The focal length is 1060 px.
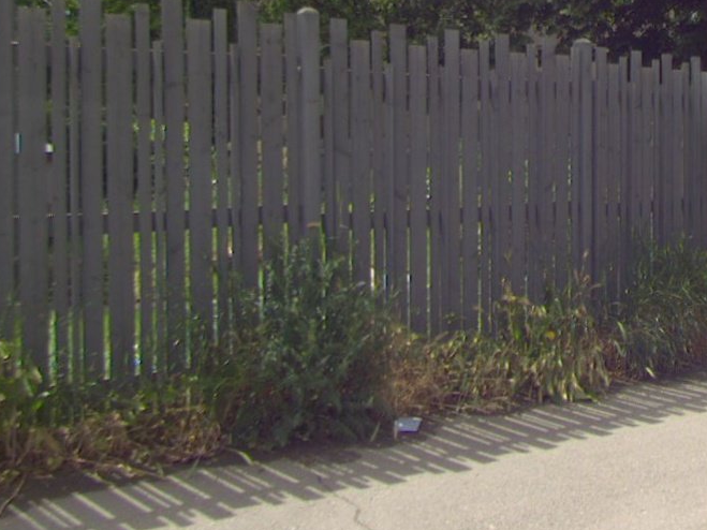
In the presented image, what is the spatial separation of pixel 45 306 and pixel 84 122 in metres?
0.75

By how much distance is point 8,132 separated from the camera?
4.60 meters

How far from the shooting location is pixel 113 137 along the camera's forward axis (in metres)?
4.79

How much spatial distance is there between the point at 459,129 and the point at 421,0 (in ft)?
88.6

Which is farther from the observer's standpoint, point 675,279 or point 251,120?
point 675,279

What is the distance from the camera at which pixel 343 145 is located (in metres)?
5.28

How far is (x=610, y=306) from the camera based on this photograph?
647 centimetres

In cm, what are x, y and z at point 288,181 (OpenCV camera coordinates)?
(-30, -39, 524)

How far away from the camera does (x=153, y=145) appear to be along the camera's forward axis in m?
4.89

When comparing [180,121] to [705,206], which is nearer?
[180,121]

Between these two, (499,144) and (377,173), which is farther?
(499,144)

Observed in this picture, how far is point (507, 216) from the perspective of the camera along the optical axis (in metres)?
5.98

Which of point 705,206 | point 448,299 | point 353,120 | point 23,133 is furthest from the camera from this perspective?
point 705,206

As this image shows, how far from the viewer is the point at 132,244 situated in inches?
192

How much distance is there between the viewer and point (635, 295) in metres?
6.35

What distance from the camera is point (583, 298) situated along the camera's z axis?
6.33 metres

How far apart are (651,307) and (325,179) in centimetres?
242

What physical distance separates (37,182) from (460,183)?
2.20 metres

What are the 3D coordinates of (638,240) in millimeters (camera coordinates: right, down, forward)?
(1785, -131, 6505)

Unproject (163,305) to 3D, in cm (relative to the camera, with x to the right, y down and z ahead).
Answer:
(-81, 16, 491)

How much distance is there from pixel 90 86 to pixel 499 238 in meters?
2.32

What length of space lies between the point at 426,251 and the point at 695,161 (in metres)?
2.43

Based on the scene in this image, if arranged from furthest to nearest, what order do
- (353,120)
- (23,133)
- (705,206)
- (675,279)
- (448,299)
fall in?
(705,206) → (675,279) → (448,299) → (353,120) → (23,133)
